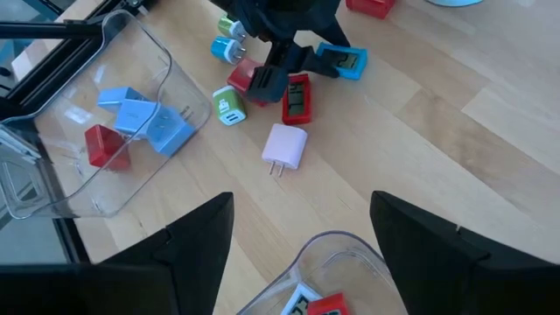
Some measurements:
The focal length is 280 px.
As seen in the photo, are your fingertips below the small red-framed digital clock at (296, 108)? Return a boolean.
True.
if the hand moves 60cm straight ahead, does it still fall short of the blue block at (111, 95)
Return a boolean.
False
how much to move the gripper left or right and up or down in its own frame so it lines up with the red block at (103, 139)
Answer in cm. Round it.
Move the gripper 26cm left and 6cm down.
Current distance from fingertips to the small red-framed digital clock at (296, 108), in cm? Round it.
My estimate: 26cm.
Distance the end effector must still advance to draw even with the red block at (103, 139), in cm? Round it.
I'd say 29cm.
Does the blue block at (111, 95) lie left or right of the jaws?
Pretty sure it's left.
